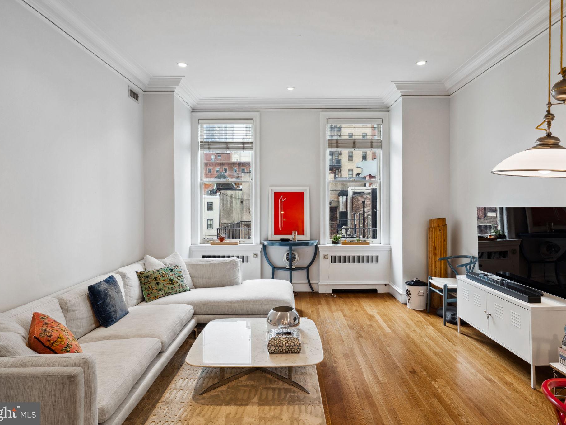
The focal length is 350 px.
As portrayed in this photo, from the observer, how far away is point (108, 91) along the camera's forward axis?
3.80 m

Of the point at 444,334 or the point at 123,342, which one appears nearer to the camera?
the point at 123,342

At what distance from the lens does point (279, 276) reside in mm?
5537

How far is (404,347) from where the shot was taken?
336 centimetres

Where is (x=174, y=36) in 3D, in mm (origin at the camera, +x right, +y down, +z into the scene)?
(-1053, -1715, 3430)

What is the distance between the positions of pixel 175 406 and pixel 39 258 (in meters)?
1.56

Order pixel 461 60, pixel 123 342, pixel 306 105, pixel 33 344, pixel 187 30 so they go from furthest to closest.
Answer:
pixel 306 105 → pixel 461 60 → pixel 187 30 → pixel 123 342 → pixel 33 344

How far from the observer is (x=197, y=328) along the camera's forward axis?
3824 millimetres

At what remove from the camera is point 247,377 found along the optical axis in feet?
9.05

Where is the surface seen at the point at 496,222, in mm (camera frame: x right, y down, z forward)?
(2080, 97, 3351)

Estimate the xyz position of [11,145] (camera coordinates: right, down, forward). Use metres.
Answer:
(-1.90, -0.47, 2.49)

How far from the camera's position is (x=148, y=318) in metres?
3.01

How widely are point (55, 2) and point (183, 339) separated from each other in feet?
9.66

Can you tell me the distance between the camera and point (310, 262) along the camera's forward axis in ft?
17.8

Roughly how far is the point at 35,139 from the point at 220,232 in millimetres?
3157

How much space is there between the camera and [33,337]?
6.77 ft

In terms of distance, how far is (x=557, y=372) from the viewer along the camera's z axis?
2.60 meters

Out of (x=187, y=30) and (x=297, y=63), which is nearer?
(x=187, y=30)

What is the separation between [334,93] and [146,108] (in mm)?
2639

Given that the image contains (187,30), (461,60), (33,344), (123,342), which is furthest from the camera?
(461,60)

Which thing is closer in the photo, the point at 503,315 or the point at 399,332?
the point at 503,315

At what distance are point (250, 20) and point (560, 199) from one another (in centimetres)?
305

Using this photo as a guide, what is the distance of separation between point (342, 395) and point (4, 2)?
3.64 metres
